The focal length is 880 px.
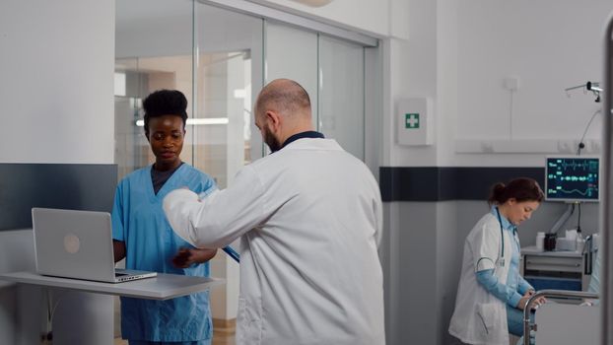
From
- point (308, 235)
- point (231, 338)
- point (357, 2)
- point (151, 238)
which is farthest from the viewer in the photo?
point (357, 2)

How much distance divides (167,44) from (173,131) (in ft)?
3.46

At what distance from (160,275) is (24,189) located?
0.74 m

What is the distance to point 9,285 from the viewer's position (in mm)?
3627

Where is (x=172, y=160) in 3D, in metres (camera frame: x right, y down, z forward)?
(-0.57, -0.05, 3.74)

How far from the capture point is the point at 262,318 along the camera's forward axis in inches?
115

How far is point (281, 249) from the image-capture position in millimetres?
2889

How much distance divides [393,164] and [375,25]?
1107mm

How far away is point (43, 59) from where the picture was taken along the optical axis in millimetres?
3762

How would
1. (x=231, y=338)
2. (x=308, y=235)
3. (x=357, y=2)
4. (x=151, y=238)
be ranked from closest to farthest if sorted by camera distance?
(x=308, y=235) < (x=151, y=238) < (x=231, y=338) < (x=357, y=2)

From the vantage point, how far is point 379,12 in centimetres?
654

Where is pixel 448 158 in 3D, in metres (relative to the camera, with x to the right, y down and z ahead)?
(1.15, -0.12, 7.11)

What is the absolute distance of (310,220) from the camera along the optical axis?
2.86 metres

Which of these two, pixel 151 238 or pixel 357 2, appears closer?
pixel 151 238

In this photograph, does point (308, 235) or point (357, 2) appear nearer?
point (308, 235)

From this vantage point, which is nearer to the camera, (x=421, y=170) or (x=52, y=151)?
(x=52, y=151)

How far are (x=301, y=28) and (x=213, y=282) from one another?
2981mm

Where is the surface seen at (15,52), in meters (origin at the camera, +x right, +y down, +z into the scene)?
(-1.20, -0.49, 3.62)

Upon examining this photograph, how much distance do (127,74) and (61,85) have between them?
542 millimetres

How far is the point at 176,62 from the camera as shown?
4.70m

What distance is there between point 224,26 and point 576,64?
10.3ft

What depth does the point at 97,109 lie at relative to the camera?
402 cm

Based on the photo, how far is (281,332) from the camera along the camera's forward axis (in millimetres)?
2912
